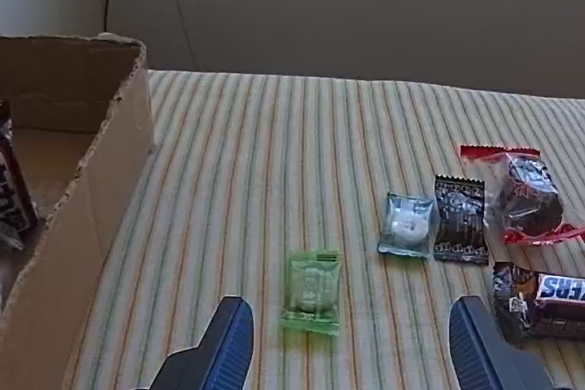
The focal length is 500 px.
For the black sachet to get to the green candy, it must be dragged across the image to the left.
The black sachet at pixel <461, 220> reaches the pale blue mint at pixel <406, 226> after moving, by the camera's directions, 28 millimeters to the left, 3 millimeters down and 3 millimeters back.
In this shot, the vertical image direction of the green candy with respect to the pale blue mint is down.
